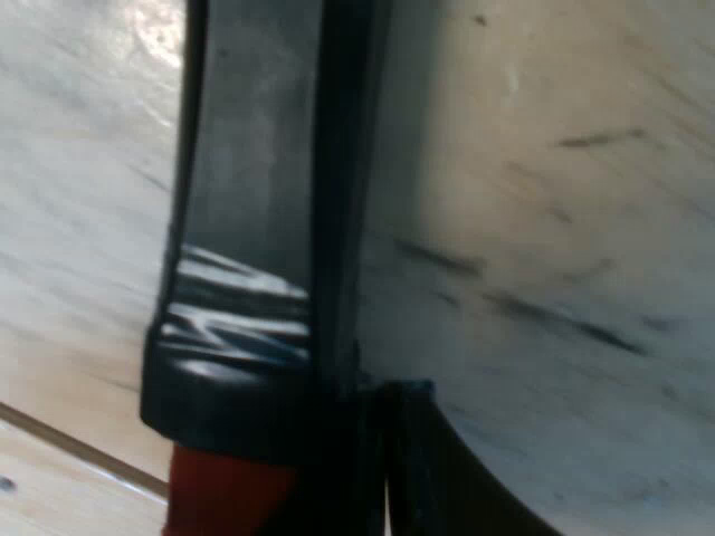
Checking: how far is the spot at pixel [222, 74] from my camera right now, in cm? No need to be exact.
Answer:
8
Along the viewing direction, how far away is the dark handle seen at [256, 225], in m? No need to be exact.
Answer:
0.08
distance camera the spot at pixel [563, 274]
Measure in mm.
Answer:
102
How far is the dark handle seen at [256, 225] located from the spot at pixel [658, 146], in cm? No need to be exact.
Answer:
5
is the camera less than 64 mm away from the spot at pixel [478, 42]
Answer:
no
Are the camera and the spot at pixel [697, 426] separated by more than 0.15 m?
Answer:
no
